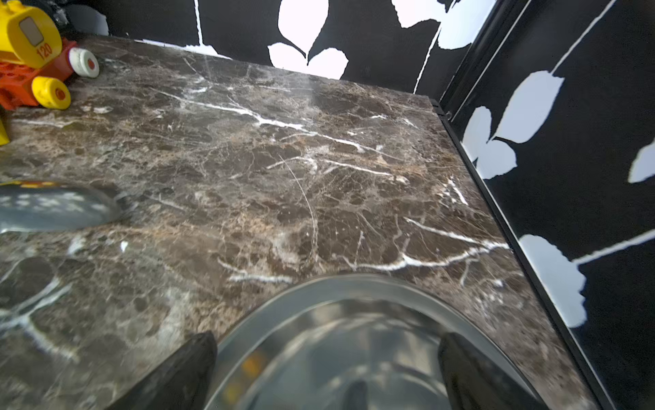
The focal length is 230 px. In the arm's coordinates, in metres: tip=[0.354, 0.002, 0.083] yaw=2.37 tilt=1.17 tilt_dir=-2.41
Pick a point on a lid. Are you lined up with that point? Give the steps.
Lid: pixel (354, 319)
Where the gripper would land, going straight down: (308, 370)
Error right in the picture: about 0.033 m
Error up in the picture: about 0.031 m
Picture right, in the arm's axes = (cos(yaw), sin(yaw)) = (cos(2.37), sin(2.37)) = (-0.717, 0.697)
Picture up, in the arm's axes = (-sin(yaw), cos(yaw)) = (-0.697, -0.717)
Move = error right * picture right + error up * picture up = 0.033 * (-0.717, 0.697) + 0.031 * (-0.697, -0.717) = (-0.045, 0.001) m
New position = tip + move = (0.354, 0.002) + (-0.045, 0.001) = (0.309, 0.003) m
Distance to move = sqrt((-0.045)^2 + 0.001^2) = 0.045 m
Lined up (within 0.02 m)? 0.045 >= 0.02, so no
